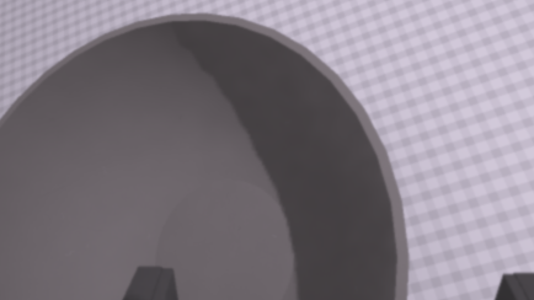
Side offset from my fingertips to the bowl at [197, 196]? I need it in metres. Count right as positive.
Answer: -0.055
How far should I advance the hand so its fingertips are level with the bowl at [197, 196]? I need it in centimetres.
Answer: 9.9
